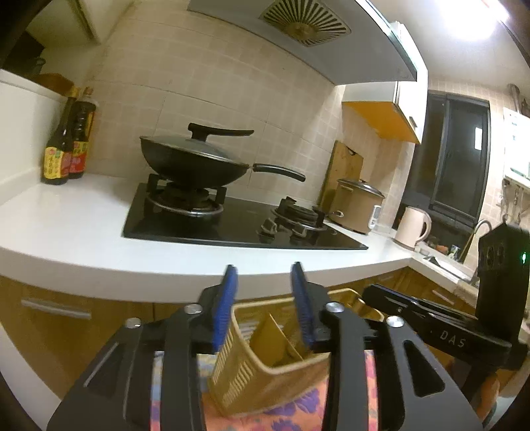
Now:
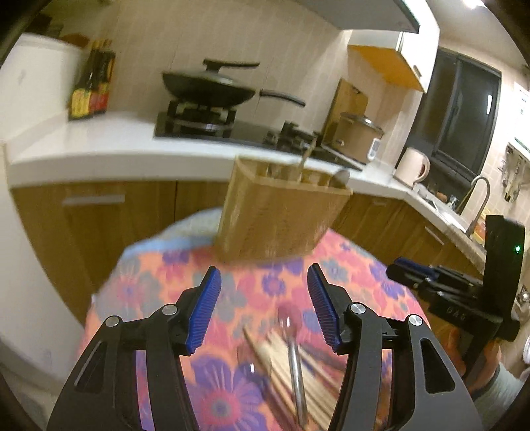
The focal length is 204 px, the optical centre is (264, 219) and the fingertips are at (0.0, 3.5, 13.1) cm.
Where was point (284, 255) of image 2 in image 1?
[295, 394]
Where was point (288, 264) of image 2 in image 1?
[300, 402]
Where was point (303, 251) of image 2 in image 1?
[318, 382]
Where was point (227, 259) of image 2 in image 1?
[228, 412]
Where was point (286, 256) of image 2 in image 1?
[297, 395]
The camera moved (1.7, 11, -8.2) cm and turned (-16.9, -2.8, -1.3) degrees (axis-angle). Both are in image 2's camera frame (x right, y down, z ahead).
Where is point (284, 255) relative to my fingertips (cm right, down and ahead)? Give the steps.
Match in image 1: (295, 394)
Lens distortion: too large to triangulate
Depth by eye ~ 33.6 cm
Right of the camera = (x - centre x) * depth / focal length = (284 - 264) * 33.6 / 204 = 3.3 cm
Down from the camera = (y - centre y) * depth / focal length = (255 - 219) * 33.6 / 204 = 5.9 cm
Offset = (right, down, depth) - fingertips = (3.3, 5.9, 33.6) - (0.0, 3.5, 13.1) = (3.3, 2.4, 20.5) cm
If I closed now, would that point be between the fingertips? no
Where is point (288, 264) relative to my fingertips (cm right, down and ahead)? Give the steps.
Match in image 1: (300, 402)
Lens distortion: too large to triangulate
Depth by eye ~ 34.2 cm
Right of the camera = (x - centre x) * depth / focal length = (288 - 264) * 34.2 / 204 = 4.0 cm
Down from the camera = (y - centre y) * depth / focal length = (264 - 219) * 34.2 / 204 = 7.5 cm
Offset = (right, down, depth) - fingertips = (4.0, 7.5, 34.2) - (0.0, 3.5, 13.1) = (4.0, 4.0, 21.1) cm
If I closed now, would that point be between the fingertips? no
